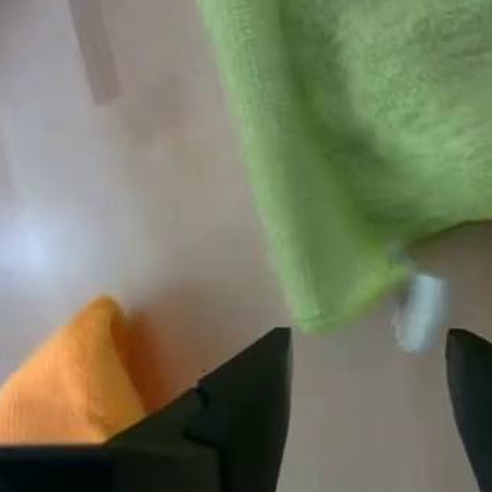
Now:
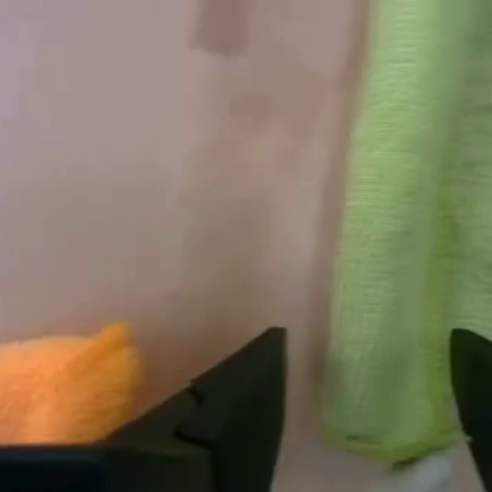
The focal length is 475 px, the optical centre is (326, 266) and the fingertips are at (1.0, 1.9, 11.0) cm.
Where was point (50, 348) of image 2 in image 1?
[61, 335]
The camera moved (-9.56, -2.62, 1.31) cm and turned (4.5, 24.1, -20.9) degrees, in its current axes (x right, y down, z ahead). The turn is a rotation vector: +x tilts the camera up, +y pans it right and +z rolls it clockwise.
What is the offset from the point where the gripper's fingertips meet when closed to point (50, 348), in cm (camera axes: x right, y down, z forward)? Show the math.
Same point in image 1: (61, 335)
Lens distortion: small
Without the rotation = (61, 335) rotated by (-4.5, -24.1, 20.9) degrees = (-332, 219)
Shift in x = -332 - 50 = -382 px
Pixels from centre = -332 - 326 = -658 px
Depth = (focal length · move right - pixels from centre · move ahead) / shift = (475 · (-9.56) - (-658) · 1.31) / (-382) = (-4541 - (-861.98)) / (-382) = -3679.02 / (-382) = 9.6 cm
Right of the camera = (x - centre x) · depth / focal length = (50 - 326) · 9.6 / 475 = -5.6 cm
Down from the camera = (y - centre y) · depth / focal length = (348 - 266) · 9.6 / 475 = 1.7 cm
Offset = (right, down, depth) - fingertips = (-5.6, 1.7, 9.6) - (1.0, 1.9, 11.0) = (-6.6, -0.2, -1.4) cm
Between the fingers? no
